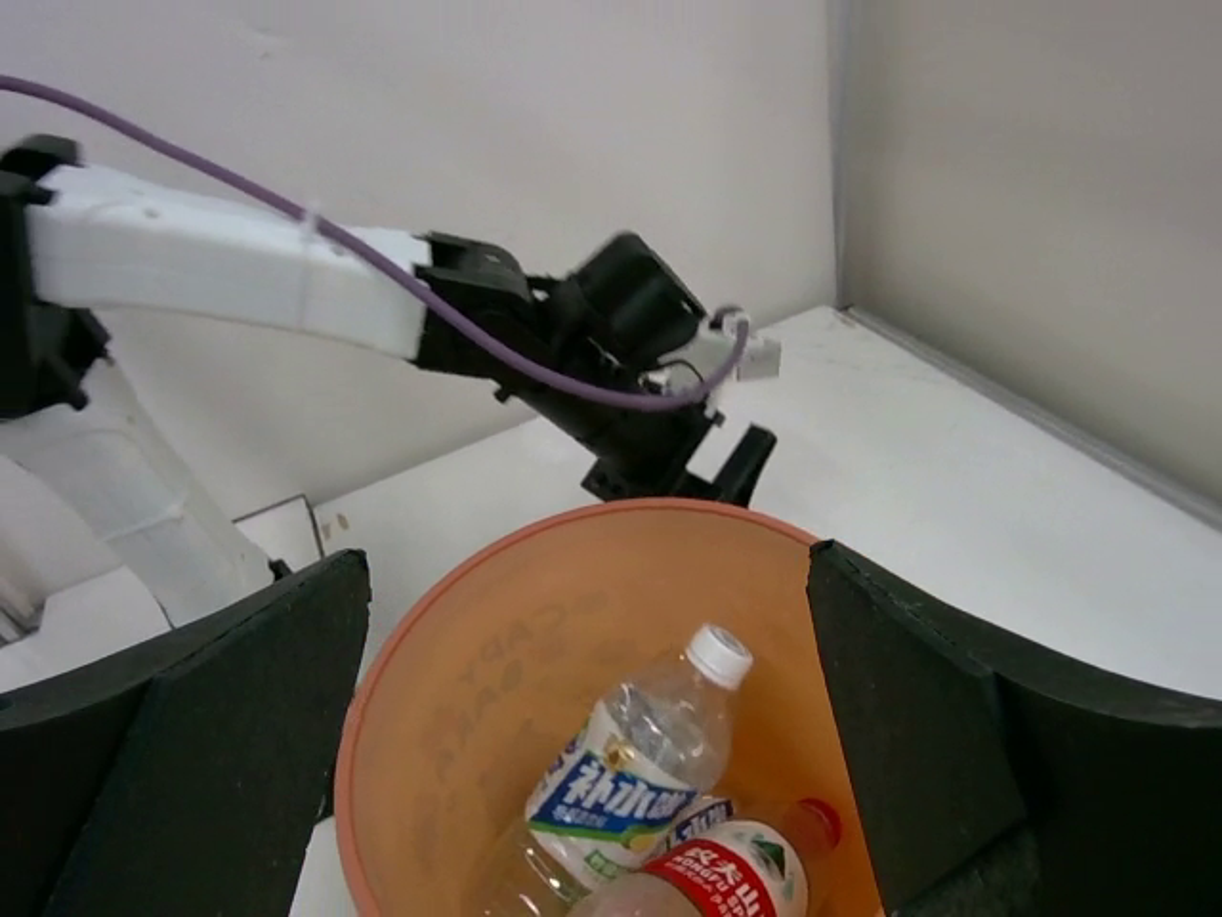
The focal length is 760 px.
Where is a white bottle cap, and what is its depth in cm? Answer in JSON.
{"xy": [718, 654], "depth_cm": 36.3}
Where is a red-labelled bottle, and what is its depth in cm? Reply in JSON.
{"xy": [757, 864], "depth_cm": 33.6}
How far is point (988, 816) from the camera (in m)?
0.077
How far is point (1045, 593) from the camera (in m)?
0.605
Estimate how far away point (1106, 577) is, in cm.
60.8
